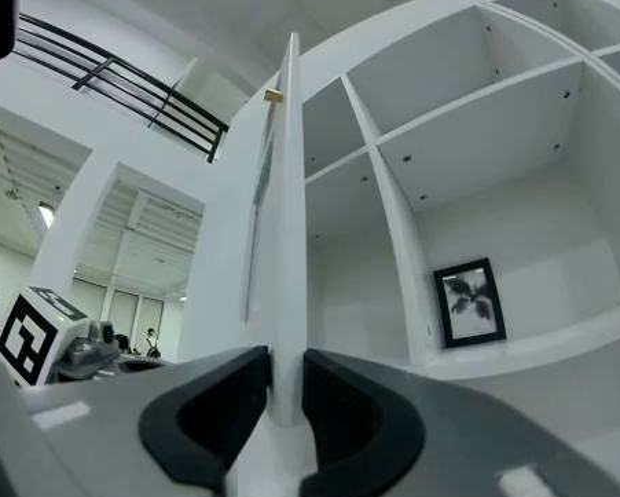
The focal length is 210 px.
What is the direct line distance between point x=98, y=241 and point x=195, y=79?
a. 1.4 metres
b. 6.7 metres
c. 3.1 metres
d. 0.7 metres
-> c
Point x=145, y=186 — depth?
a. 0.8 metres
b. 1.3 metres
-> b
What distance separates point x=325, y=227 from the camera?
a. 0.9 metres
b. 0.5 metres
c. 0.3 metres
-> b
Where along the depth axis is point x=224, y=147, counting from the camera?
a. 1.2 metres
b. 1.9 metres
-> b
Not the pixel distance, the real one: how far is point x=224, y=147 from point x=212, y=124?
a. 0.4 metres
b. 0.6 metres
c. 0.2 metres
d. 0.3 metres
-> b
